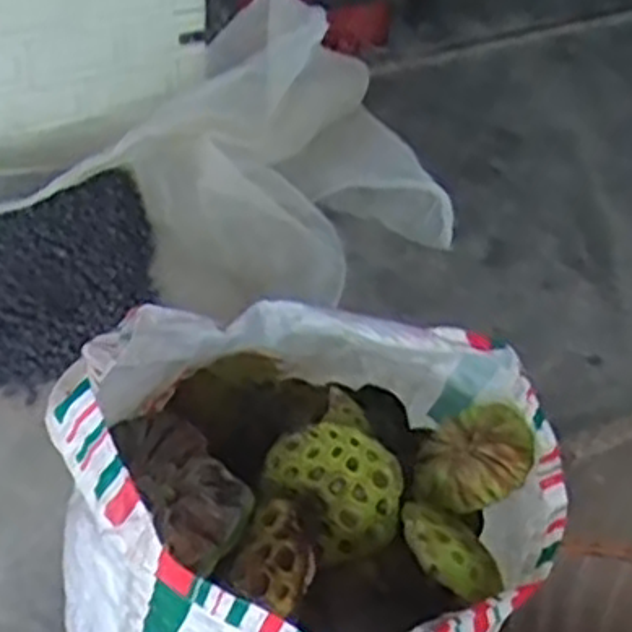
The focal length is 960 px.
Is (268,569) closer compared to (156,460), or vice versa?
(268,569)

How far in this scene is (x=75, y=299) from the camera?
1.720m

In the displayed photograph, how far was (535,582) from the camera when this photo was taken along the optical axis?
2.184ft

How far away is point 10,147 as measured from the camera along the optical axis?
200.4 cm

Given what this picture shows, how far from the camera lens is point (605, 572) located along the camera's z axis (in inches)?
46.05

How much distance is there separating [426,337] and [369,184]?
1.260 meters

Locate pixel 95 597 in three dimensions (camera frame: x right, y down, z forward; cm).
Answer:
(-18.8, 23.9, 81.0)

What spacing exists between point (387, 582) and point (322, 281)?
1066 millimetres

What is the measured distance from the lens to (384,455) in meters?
0.741

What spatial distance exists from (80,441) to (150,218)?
49.66 inches

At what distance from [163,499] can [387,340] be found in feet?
0.796

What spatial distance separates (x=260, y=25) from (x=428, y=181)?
0.433 meters

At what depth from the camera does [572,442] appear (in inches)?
66.84

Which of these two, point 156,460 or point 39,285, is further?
point 39,285

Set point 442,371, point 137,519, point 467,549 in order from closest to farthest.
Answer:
point 137,519 → point 467,549 → point 442,371

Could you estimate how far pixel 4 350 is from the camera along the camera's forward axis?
1611 mm

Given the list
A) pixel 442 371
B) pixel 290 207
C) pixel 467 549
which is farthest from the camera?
pixel 290 207

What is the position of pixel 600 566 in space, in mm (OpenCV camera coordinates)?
(349, 307, 1168)

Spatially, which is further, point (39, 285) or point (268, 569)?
point (39, 285)

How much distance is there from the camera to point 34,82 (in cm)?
194.0

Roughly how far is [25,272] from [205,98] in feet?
1.494

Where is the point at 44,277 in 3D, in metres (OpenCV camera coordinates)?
(-0.494, -0.071, 1.756)

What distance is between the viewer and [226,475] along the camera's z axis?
720mm
